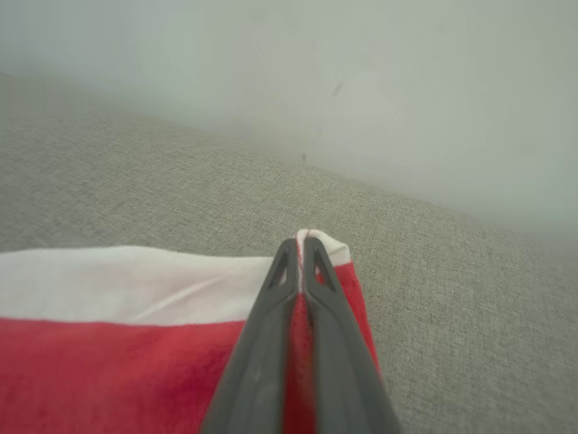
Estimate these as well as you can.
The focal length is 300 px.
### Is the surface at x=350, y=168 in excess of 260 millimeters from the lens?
Yes.

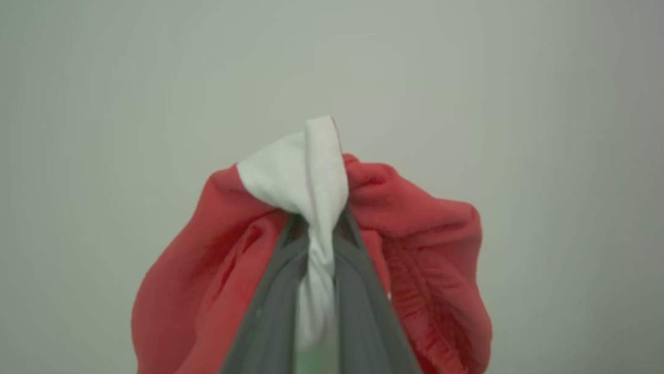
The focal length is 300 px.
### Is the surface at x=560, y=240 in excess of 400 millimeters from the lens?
Yes.

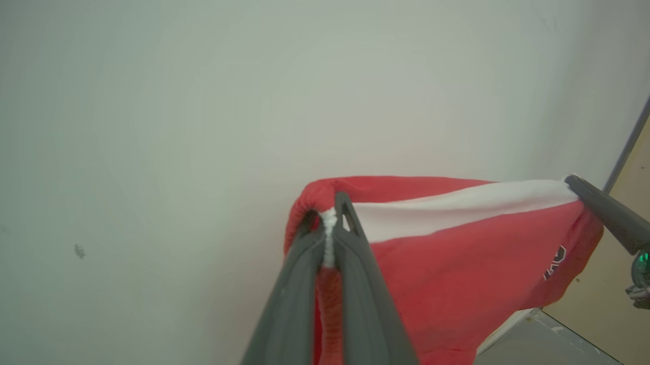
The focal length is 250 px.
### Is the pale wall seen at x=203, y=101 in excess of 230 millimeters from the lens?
No.

